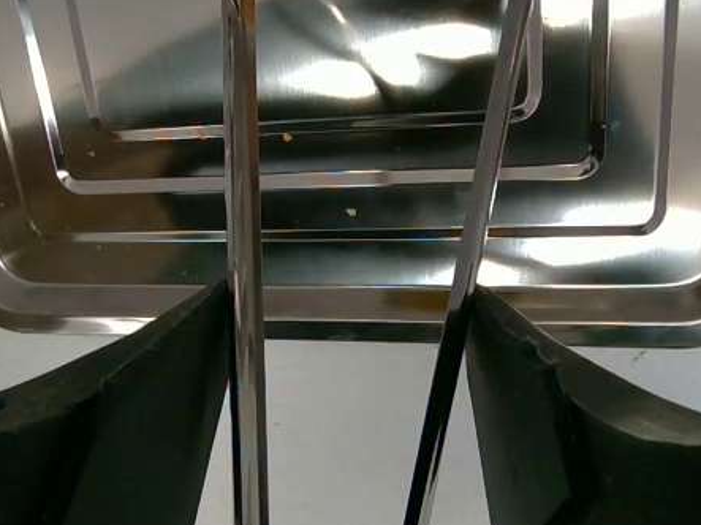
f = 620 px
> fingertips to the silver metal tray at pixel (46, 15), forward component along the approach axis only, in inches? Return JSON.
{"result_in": 5.4}
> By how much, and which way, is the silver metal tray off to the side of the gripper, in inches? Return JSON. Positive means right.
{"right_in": -4.9}
